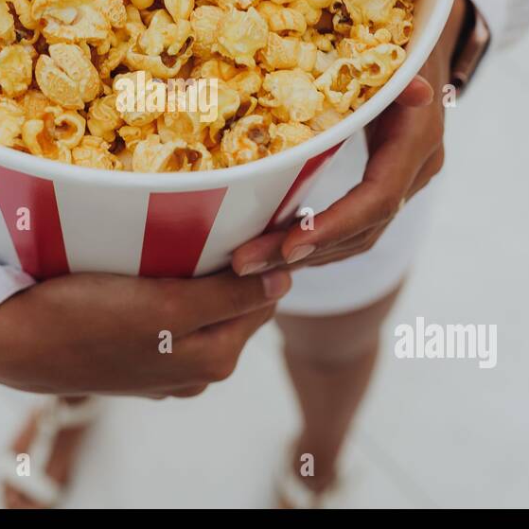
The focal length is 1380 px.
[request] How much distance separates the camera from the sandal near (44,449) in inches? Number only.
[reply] 55.6
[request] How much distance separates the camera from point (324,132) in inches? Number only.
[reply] 28.3
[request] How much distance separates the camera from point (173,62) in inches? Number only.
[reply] 28.5
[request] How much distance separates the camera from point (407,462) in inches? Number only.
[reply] 57.4
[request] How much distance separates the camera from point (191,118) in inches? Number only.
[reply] 28.0
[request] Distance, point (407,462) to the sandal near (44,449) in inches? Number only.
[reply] 15.0
